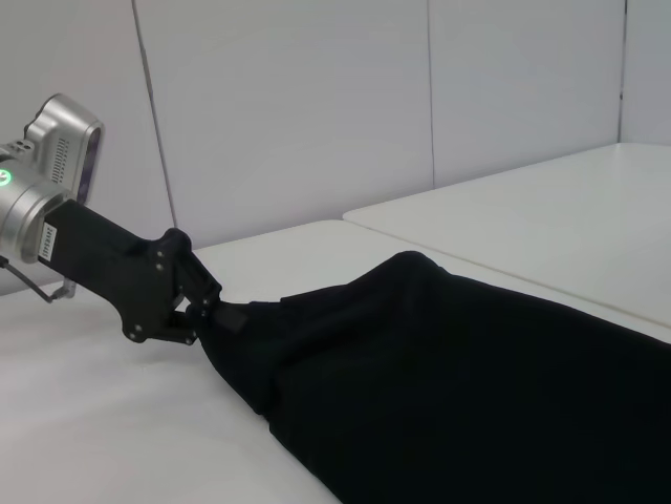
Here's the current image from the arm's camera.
What's farther from the viewpoint: the shirt seen at (472, 379) or the spot at (194, 138)?
spot at (194, 138)
What depth does the camera see the spot at (476, 352) at, in millimetres?
438
distance from the spot at (481, 54) to the shirt seen at (472, 379), in millimetres?
653
Say which is nearer to the lens: the spot at (424, 424) or the spot at (477, 16).
spot at (424, 424)
